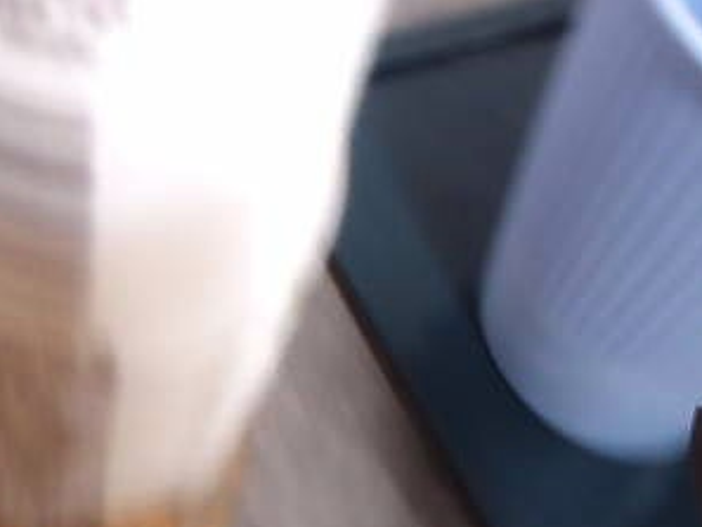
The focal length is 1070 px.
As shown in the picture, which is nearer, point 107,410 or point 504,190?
point 107,410

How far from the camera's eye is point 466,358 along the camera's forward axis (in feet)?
0.785

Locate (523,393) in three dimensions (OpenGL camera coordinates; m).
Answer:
(0.037, -0.027, -0.233)

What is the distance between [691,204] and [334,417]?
0.098m

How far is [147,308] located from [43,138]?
0.028 metres

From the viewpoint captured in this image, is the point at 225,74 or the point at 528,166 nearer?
the point at 225,74

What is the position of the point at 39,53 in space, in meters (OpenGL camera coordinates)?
(-0.022, 0.015, -0.073)

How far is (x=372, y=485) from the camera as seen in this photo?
0.737ft

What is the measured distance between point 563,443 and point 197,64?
0.570 ft

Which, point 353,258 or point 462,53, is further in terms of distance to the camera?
point 462,53

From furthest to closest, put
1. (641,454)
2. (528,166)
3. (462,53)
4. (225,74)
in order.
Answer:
(462,53)
(641,454)
(528,166)
(225,74)

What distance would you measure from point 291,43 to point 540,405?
162 mm

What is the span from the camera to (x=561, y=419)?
23.0 cm

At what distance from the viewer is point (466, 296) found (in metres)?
0.248

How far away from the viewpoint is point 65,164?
0.083 meters

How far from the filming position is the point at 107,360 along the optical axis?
111 mm

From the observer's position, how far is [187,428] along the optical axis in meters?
0.136

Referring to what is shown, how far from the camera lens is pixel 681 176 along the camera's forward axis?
0.158 meters

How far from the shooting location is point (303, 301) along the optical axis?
0.800 feet

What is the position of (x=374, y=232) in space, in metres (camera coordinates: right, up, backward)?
(0.006, 0.007, -0.251)

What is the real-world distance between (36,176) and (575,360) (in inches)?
5.71

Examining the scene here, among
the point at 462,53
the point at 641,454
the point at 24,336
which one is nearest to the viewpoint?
the point at 24,336

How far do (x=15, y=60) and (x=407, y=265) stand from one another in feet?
0.588
